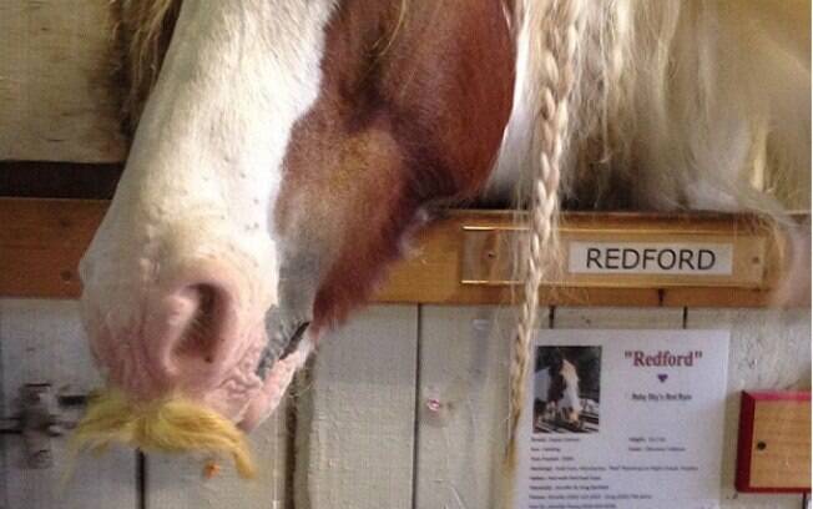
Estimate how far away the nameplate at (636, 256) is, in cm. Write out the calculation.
Endpoints: (461, 255), (769, 260)
True span ≈ 18.9 cm
Span in pixels = √((769 - 461)² + (260 - 255)²) = 308 px
Focal length ≈ 1010 px
Distance from the camera = focal length · true span / span in pixels = 1010 · 18.9 / 308 = 62.0 cm
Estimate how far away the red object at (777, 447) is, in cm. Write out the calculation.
Endpoints: (772, 390), (772, 493)
True span ≈ 6.9 cm
Span in pixels = 493 - 390 = 103 px
Distance from the camera = focal length · true span / span in pixels = 1010 · 6.9 / 103 = 67.7 cm
